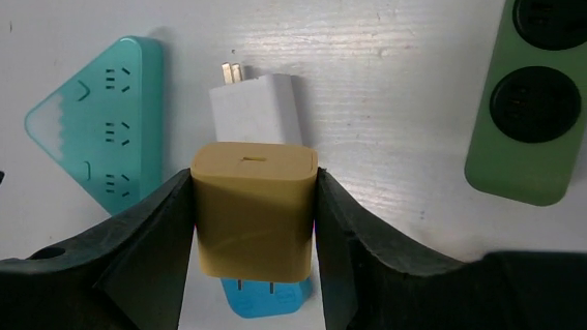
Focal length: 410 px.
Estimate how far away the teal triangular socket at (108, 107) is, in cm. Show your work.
True span ~ 10.4 cm
Endpoints: (79, 71), (160, 173)
Span in the image = sqrt((160 - 79)**2 + (173 - 71)**2) = 130 px
Depth = focal length * true span / span in the image = 410 * 10.4 / 130 = 32.8 cm
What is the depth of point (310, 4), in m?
0.27
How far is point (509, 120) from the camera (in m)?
0.20
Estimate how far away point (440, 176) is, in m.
0.24
